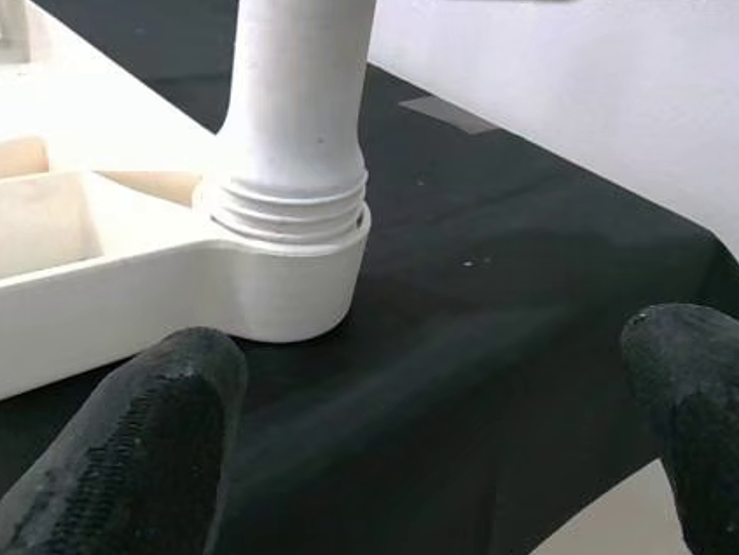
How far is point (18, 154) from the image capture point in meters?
0.276

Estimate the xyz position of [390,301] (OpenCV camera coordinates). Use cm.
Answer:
(0.9, 1.0, 29.1)

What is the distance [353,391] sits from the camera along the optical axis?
0.808 ft

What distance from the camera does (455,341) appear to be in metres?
0.279

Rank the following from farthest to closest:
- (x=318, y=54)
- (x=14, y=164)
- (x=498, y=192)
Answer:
(x=498, y=192) > (x=14, y=164) > (x=318, y=54)

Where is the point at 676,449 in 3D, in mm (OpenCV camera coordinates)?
(37, 21, 83)

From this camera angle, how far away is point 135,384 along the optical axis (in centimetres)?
8.0

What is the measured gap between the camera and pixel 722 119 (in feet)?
1.330

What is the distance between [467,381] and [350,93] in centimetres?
11.8

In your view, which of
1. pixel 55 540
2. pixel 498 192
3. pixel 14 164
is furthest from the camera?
pixel 498 192

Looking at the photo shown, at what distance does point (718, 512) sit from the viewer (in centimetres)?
7.5

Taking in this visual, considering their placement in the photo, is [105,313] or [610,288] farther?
[610,288]

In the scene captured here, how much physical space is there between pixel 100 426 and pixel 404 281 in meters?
0.237

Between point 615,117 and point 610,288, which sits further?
point 615,117

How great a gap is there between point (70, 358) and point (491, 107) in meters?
0.373

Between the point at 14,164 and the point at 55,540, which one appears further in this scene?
the point at 14,164

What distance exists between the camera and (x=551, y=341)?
0.298 m

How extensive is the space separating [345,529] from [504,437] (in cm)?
8.1

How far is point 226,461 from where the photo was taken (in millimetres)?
92

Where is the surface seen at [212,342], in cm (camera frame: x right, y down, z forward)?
(-2.1, 0.9, 9.6)

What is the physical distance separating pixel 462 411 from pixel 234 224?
0.367ft

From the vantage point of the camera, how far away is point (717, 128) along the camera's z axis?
40.9cm

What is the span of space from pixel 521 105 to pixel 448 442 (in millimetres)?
307
